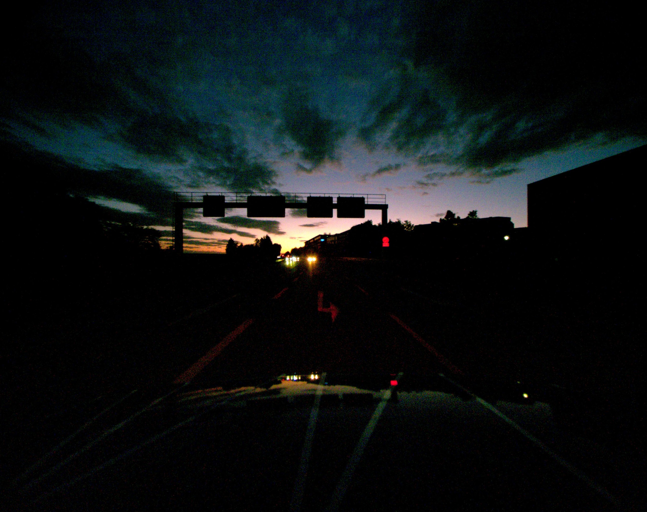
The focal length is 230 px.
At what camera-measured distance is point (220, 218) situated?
23901mm

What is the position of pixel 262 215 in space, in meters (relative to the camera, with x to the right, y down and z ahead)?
(-6.64, -4.61, 24.21)

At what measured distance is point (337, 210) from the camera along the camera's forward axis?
80.1 ft

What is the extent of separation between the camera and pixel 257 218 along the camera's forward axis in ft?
79.2

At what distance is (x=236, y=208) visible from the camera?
77.4 feet

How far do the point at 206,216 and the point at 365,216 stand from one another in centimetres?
1699

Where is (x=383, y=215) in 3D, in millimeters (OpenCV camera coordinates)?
(6158, -4494, 23865)

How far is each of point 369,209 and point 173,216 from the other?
66.1ft

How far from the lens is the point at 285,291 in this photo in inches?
446

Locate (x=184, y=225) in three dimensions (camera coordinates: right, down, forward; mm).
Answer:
(-14792, -3452, 23992)

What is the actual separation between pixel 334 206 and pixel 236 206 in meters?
10.1

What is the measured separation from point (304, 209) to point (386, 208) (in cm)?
861

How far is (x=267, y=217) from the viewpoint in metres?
24.2

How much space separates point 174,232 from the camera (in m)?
22.9

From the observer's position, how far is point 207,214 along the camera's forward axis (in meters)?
23.9

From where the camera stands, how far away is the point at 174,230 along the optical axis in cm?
2281
